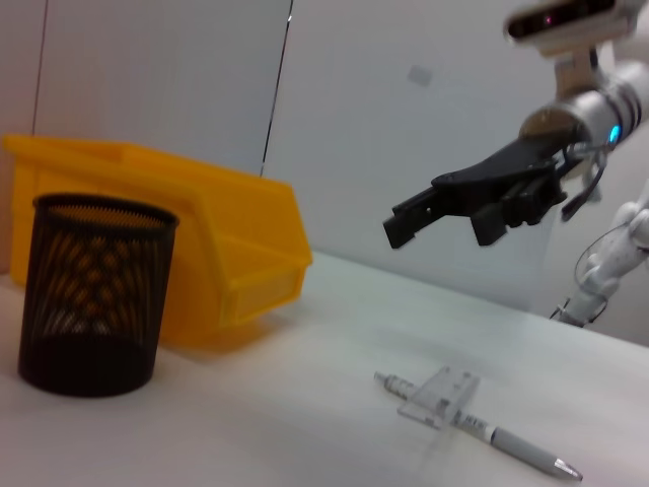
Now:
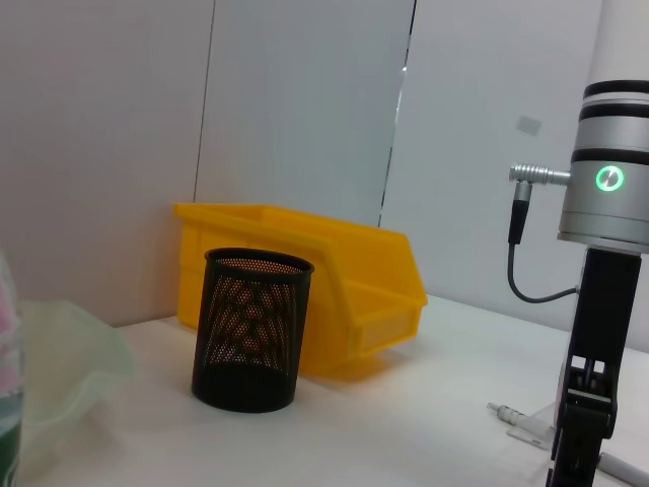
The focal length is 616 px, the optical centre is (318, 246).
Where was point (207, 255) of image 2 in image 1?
[36, 201]
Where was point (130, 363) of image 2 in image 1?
out of view
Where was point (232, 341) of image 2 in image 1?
[70, 309]
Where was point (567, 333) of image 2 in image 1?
[450, 292]
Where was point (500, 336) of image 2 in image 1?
[385, 296]
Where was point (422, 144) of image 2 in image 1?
[310, 89]
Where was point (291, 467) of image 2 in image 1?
[141, 467]
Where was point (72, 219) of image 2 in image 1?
out of view
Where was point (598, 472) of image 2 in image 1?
[493, 449]
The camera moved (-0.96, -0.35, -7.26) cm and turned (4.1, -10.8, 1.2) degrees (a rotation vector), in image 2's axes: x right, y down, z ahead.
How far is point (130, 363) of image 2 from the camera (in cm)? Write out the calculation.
Match in image 1: out of view, so can't triangulate
Depth by eye ~ 36.9 cm
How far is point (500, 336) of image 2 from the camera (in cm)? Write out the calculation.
Match in image 1: (385, 296)
Lens distortion: small
With the camera's turn undone = (385, 296) rotated by (-4.1, 10.8, -1.2) degrees = (509, 341)
Parallax in x = 509 - 500 = 9 px, too small to triangulate
Depth by eye ~ 75.4 cm
